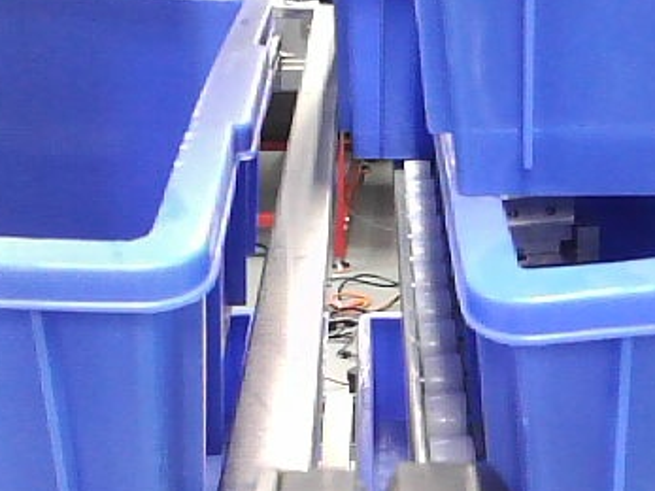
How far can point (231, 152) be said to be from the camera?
33.7cm

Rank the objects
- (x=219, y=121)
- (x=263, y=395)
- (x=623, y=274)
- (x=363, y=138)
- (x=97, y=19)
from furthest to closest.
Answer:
(x=363, y=138), (x=97, y=19), (x=263, y=395), (x=219, y=121), (x=623, y=274)

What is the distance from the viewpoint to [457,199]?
0.351 m

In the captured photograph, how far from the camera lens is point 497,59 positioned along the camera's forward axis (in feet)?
1.103

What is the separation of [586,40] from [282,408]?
205mm

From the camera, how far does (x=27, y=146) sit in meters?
0.598

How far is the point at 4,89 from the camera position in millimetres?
584

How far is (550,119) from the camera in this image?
34.2cm

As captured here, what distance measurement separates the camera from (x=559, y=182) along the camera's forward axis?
0.342 meters

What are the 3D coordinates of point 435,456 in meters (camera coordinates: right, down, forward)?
(0.054, 0.107, 0.469)

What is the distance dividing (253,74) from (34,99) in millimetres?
233

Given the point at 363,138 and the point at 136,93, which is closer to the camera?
the point at 136,93

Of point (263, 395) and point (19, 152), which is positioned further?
point (19, 152)

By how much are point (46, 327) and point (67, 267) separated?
0.024m

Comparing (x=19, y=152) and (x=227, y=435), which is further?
(x=19, y=152)

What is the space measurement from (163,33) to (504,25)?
0.940 ft

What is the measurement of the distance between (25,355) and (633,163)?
21.8 centimetres

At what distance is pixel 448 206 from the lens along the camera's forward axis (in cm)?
36.1

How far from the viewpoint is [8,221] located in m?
0.594

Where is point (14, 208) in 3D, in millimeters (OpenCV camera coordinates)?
(-198, -23, 601)

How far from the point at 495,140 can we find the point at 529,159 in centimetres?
1.4

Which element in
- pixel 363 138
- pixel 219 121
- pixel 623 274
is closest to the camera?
pixel 623 274

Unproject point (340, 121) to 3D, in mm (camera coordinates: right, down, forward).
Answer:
(10, -98, 743)
